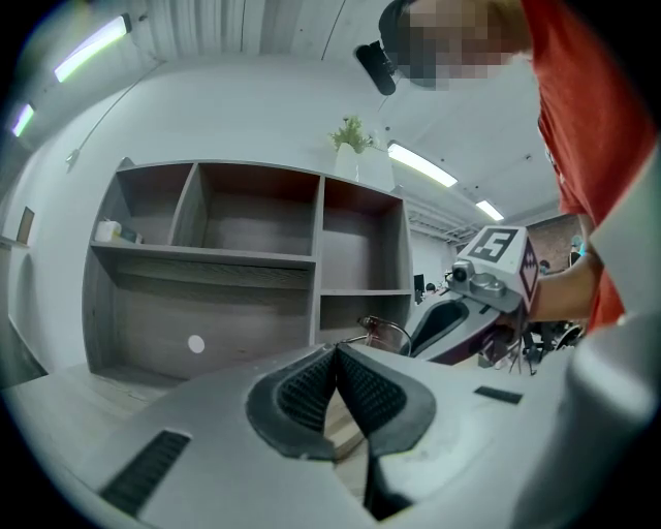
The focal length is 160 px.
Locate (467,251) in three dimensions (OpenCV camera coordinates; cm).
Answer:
(17.6, -1.6, 16.5)

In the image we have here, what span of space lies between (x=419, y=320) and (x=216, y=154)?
71.0 centimetres

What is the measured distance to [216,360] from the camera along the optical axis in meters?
0.323

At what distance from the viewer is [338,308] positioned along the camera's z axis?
1.457ft

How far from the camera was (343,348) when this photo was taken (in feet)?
0.322

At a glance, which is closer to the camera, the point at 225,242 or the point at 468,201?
the point at 225,242

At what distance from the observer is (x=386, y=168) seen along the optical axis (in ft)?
2.014

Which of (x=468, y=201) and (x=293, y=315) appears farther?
(x=468, y=201)

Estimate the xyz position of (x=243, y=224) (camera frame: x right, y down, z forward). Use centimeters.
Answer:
(-25.2, -11.2, 40.0)

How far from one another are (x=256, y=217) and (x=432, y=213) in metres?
3.704

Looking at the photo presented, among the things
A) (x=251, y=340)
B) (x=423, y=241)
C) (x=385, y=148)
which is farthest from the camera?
(x=423, y=241)

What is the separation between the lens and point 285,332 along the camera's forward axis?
390 mm

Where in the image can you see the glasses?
(379,332)

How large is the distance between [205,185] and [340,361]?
48.6cm

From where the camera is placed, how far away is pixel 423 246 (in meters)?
3.675

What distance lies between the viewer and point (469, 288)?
0.147m

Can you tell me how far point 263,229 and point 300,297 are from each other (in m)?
0.215

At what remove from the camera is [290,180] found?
36.0cm
